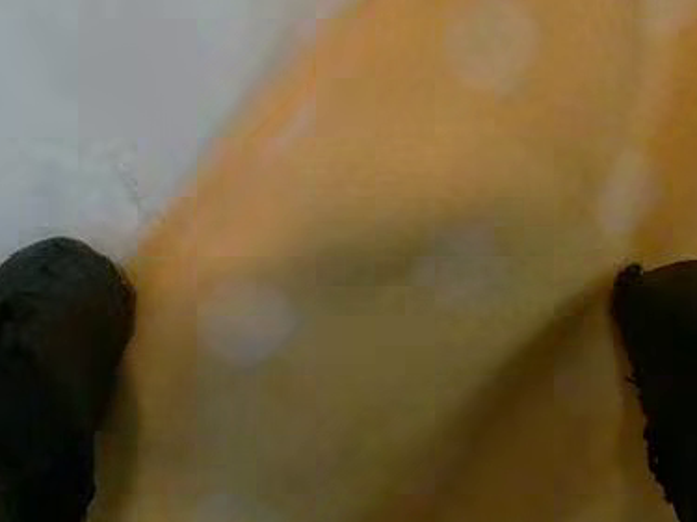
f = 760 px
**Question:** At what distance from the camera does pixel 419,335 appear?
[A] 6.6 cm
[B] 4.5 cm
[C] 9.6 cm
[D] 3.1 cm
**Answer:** [C] 9.6 cm

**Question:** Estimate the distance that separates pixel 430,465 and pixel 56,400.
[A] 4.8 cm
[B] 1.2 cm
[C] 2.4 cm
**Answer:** [A] 4.8 cm

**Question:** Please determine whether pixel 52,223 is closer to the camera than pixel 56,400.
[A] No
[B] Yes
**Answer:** [A] No

